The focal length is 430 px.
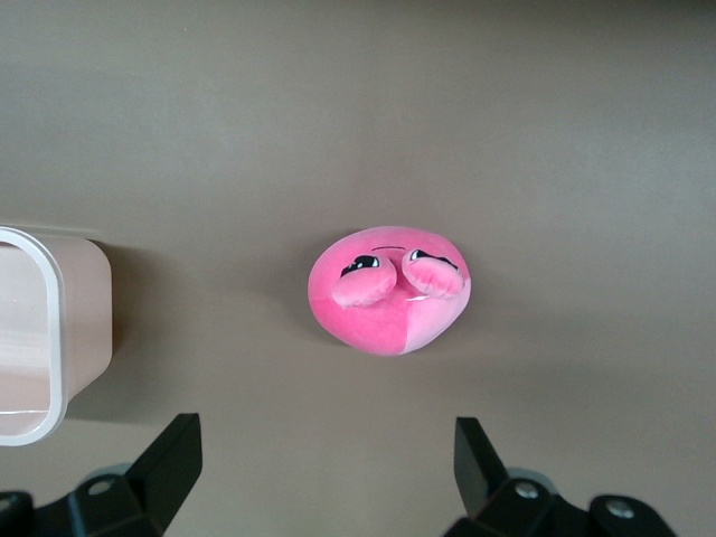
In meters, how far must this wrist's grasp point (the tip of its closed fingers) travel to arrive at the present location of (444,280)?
0.235

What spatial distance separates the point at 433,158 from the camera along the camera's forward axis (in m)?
0.547

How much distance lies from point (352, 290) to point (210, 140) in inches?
12.26

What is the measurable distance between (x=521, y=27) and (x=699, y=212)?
32.7cm

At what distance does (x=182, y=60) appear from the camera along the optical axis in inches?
21.05

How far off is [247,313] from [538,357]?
1.305ft

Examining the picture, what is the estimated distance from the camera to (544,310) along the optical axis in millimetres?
574

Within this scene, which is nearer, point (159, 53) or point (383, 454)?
point (159, 53)

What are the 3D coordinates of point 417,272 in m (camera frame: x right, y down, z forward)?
(0.050, 0.002, 0.382)

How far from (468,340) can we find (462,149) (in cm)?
25.1

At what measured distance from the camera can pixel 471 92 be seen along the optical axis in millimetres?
534

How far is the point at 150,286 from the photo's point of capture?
580 mm

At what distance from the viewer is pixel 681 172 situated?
543 millimetres

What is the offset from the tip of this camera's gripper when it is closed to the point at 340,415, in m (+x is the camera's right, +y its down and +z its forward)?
(-0.017, 0.143, 0.440)

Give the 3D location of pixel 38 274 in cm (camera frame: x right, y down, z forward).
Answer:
(-43.4, 0.6, 57.7)

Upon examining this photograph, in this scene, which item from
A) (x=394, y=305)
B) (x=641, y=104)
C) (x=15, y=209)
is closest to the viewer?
(x=394, y=305)

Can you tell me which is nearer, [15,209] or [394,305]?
[394,305]

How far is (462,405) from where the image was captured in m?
0.598

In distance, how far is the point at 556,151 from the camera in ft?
1.780

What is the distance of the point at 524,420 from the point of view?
0.599m

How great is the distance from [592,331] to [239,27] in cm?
59.9

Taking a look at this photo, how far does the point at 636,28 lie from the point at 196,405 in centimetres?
74.8

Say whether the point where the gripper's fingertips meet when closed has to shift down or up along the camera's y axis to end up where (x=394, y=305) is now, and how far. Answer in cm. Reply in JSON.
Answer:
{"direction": "up", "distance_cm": 2.5}

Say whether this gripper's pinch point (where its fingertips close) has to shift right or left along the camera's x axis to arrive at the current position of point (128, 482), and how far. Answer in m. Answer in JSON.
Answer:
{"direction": "left", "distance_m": 0.050}

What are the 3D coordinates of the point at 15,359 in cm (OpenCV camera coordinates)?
(-48.1, 12.4, 59.6)

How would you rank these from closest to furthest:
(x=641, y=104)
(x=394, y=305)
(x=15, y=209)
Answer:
(x=394, y=305), (x=641, y=104), (x=15, y=209)

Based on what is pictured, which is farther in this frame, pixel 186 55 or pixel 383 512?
pixel 383 512
